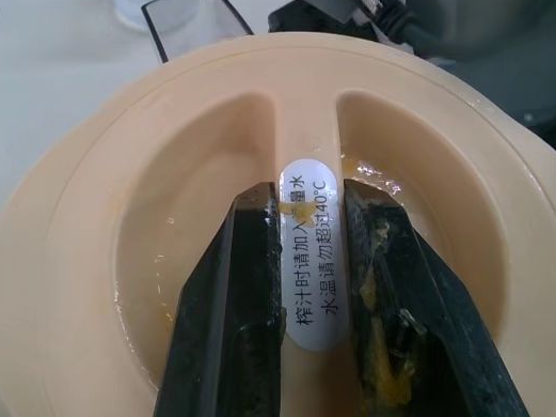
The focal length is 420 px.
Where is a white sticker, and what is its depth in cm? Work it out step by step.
Position in the image: (314, 275)
Opposite edges: (306, 159), (318, 350)
Apparent size = √((318 - 306)² + (350 - 159)²) = 191 px
Physical size ≈ 4.1 cm
Distance from the camera = focal length × physical size / apparent size = 420 × 4.1 / 191 = 9.0 cm
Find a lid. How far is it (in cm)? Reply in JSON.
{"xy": [112, 219], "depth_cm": 9.8}
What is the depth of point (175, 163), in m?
0.111
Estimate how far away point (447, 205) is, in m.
0.109
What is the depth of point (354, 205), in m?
0.085
